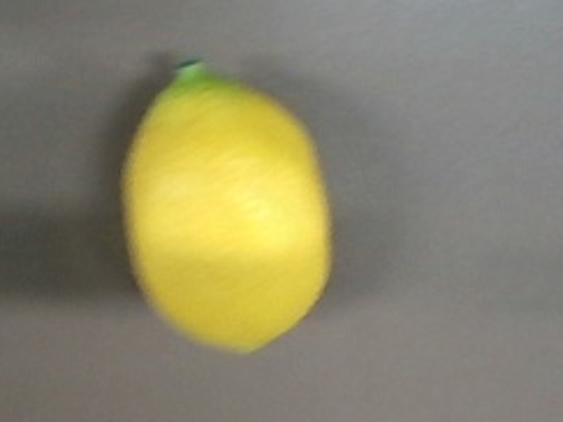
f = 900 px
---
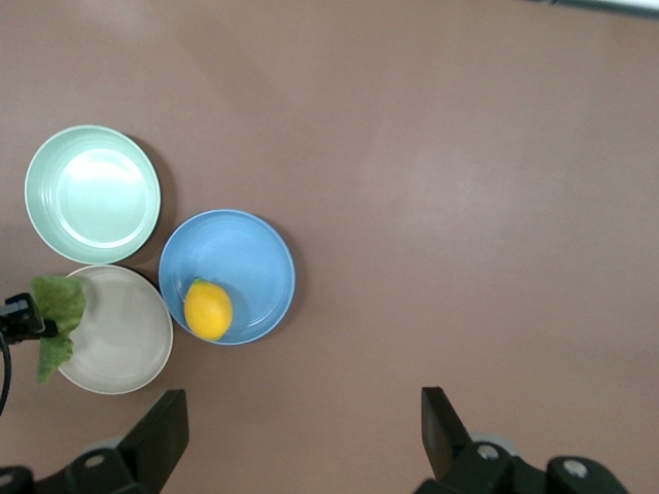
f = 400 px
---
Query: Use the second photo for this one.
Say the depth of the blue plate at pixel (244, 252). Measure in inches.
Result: Looking through the camera, the blue plate at pixel (244, 252) is about 22.9 in away.
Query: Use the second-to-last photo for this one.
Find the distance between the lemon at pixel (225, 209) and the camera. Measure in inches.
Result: Judging by eye, the lemon at pixel (225, 209) is 10.3 in from the camera.
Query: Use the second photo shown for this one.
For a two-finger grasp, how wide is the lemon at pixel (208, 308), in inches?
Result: In reality, the lemon at pixel (208, 308) is 2.7 in wide.
